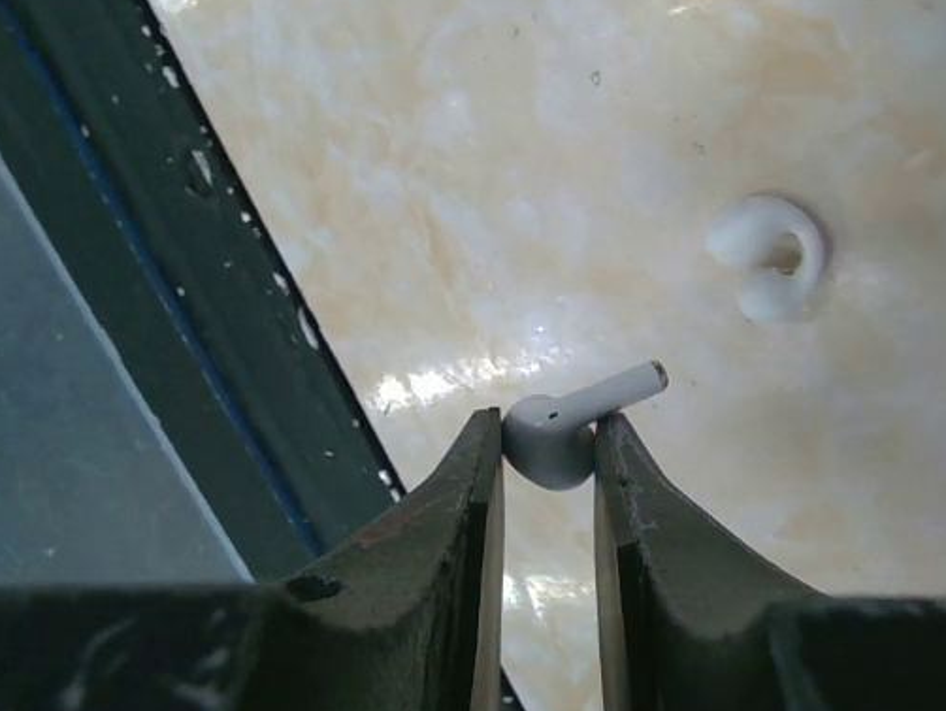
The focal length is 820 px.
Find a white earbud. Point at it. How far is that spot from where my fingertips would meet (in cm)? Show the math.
Where the fingertips would meet: at (555, 429), depth ~ 14.9 cm
White earbud: at (762, 221), depth ~ 17.1 cm
Ahead = object depth - fingertip depth = 17.1 - 14.9 = 2.2 cm
Right of the fingertips ~ 4.3 cm
Down from the fingertips ~ -4.0 cm
Total distance = sqrt(ahead**2 + right**2 + down**2) = sqrt(2.2**2 + 4.3**2 + (-4.0)**2) = 6.3 cm
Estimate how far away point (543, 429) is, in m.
0.14
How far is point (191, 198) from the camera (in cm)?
27.6
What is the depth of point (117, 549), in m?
0.42
